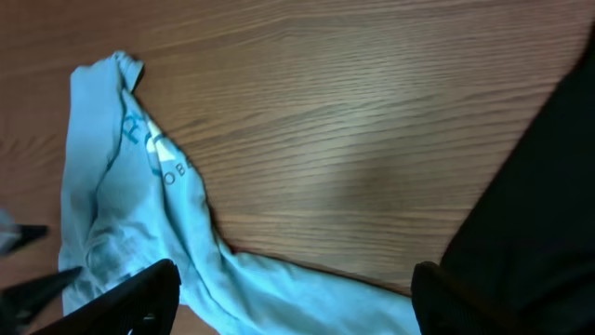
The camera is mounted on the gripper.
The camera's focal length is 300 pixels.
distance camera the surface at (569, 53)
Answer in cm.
29 cm.
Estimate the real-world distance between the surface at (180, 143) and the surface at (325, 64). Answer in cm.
20 cm.
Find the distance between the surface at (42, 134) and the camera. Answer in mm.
429 mm.
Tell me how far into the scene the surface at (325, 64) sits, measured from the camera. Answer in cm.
34 cm.
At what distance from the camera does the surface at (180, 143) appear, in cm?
38 cm.
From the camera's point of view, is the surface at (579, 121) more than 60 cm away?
Nope.
